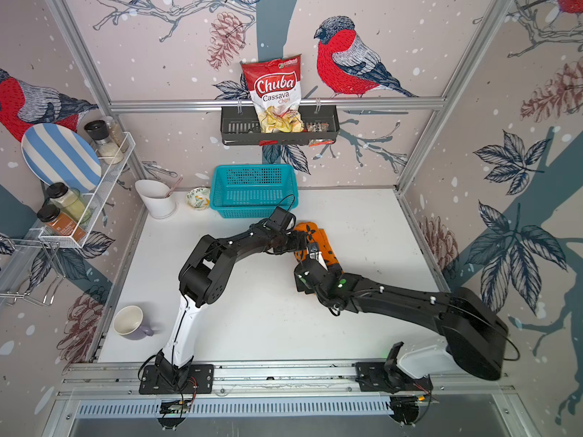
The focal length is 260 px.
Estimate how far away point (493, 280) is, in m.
0.792
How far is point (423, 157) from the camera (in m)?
1.113
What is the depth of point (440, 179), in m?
1.009
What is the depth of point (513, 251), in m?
0.724
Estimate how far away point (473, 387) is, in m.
0.736
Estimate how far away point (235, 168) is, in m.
1.195
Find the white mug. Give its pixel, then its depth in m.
(126, 324), 0.819 m
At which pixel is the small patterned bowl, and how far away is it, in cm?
(199, 199), 118.7 cm
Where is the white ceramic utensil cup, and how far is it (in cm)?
(157, 196), 110.8 cm
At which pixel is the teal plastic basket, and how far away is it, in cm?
(237, 191), 123.5 cm
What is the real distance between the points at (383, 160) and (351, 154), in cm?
15.8
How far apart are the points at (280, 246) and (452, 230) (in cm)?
63.5
